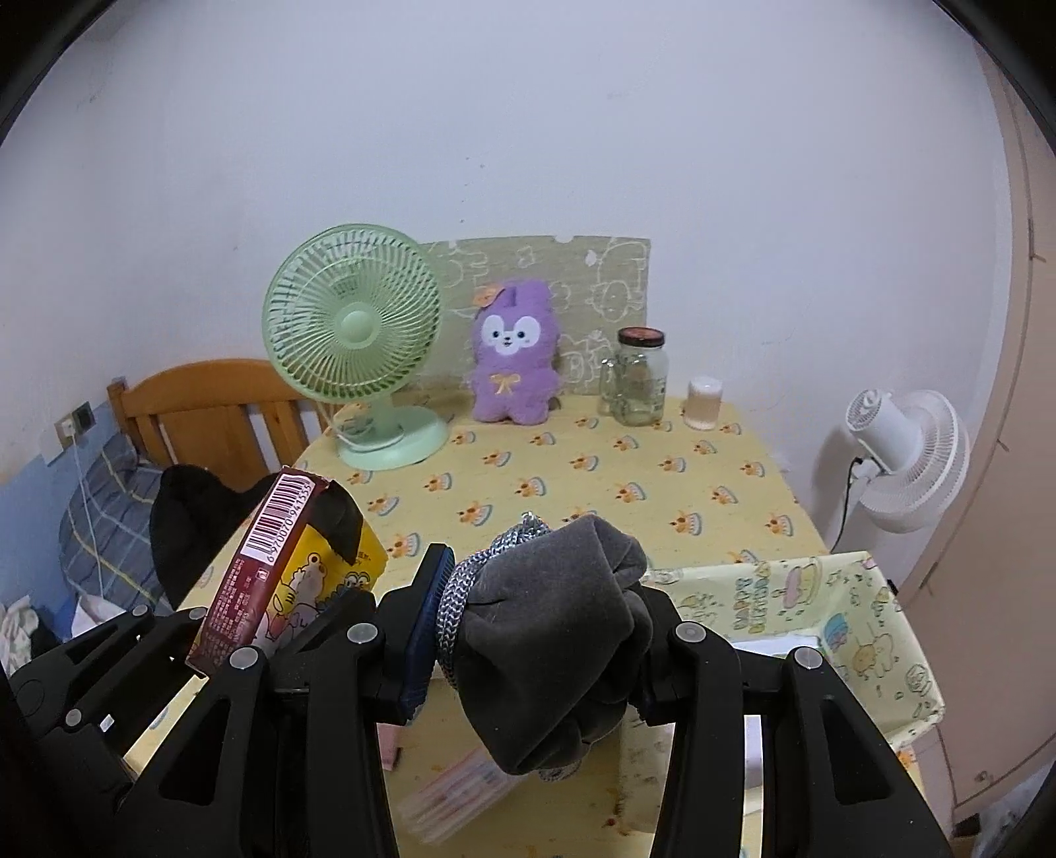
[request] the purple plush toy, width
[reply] 12.3 cm
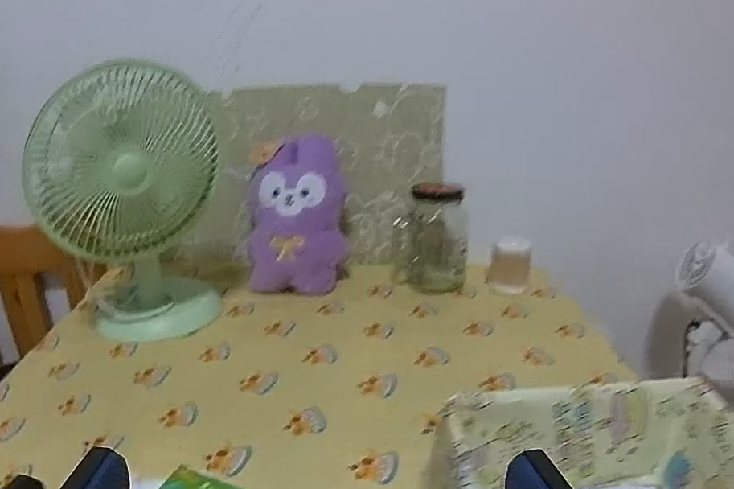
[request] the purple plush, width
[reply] 12.2 cm
